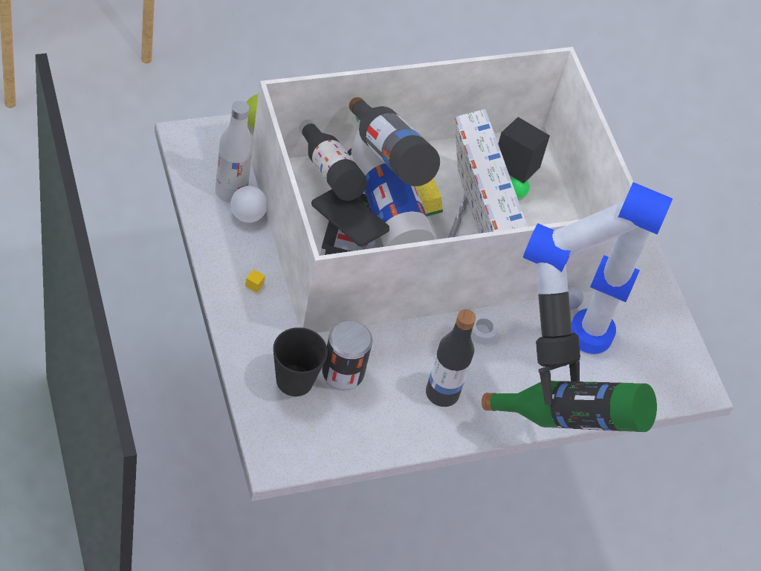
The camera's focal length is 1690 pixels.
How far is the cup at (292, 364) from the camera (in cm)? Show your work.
Physical size: about 11.4 cm
Opposite edges: (280, 389), (310, 329)
Apparent size = sqrt((310 - 280)^2 + (389 - 329)^2) = 67 px
Depth = focal length * physical size / apparent size = 1690 * 11.4 / 67 = 287.6 cm
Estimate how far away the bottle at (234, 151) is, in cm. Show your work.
Physical size: about 5.8 cm
Opposite edges: (219, 150), (252, 153)
Apparent size = sqrt((252 - 219)^2 + (153 - 150)^2) = 33 px
Depth = focal length * physical size / apparent size = 1690 * 5.8 / 33 = 297.0 cm
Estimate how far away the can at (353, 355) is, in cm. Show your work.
Physical size: about 7.0 cm
Opposite edges: (327, 350), (368, 359)
Apparent size = sqrt((368 - 327)^2 + (359 - 350)^2) = 42 px
Depth = focal length * physical size / apparent size = 1690 * 7.0 / 42 = 281.7 cm
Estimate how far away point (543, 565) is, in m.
3.718
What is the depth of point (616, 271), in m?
2.815
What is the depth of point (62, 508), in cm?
363.3
